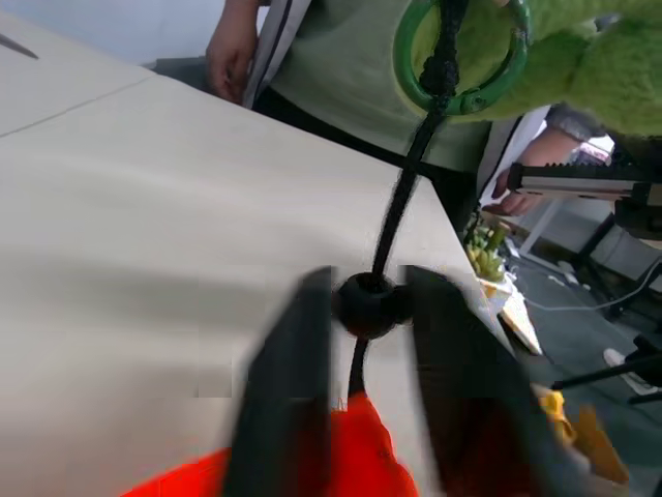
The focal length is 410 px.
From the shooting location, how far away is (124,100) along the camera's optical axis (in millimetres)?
399

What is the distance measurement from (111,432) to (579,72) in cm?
18.0

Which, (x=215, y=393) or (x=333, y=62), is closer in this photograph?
(x=215, y=393)

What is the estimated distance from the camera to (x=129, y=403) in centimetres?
15.2

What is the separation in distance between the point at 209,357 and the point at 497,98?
0.155 meters

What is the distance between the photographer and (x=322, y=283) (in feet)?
0.297

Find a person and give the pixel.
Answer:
[341, 84]

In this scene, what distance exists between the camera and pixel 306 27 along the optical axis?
575 millimetres

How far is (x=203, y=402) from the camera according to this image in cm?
16.5

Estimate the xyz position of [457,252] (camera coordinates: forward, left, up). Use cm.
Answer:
(41.5, -13.2, -0.3)

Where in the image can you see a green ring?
(461, 57)

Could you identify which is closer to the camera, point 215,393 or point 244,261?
point 215,393

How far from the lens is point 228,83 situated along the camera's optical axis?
2.156ft

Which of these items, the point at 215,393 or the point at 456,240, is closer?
the point at 215,393

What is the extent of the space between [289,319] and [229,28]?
25.43 inches

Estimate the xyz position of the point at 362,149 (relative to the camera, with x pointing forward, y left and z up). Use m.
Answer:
(0.639, -0.053, 0.156)

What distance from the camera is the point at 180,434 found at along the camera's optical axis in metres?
0.150

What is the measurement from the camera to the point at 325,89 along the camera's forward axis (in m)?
0.595

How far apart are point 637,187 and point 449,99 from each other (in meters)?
0.098
